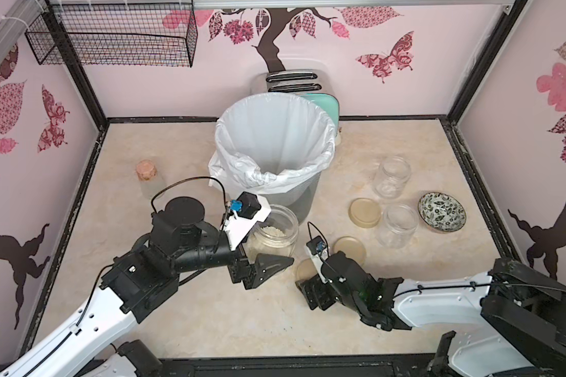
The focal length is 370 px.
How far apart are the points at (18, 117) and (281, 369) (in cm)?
81.3
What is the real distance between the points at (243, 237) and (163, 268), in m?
0.126
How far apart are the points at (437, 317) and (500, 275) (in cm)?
13.0
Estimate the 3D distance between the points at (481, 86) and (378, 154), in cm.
37.6
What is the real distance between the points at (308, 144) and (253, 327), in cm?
43.6
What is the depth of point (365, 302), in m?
0.678
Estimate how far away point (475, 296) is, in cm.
49.9
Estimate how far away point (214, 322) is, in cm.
83.5
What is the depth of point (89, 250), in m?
0.948
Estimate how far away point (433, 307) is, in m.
0.580
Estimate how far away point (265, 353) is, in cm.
79.7
